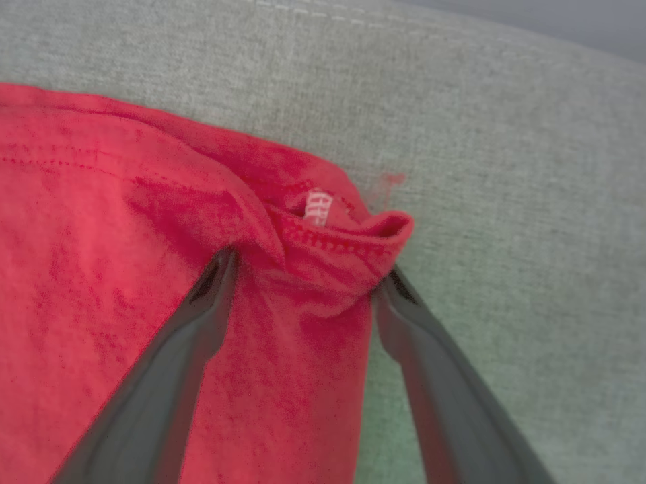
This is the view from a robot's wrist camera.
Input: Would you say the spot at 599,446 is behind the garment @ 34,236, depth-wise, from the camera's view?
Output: yes
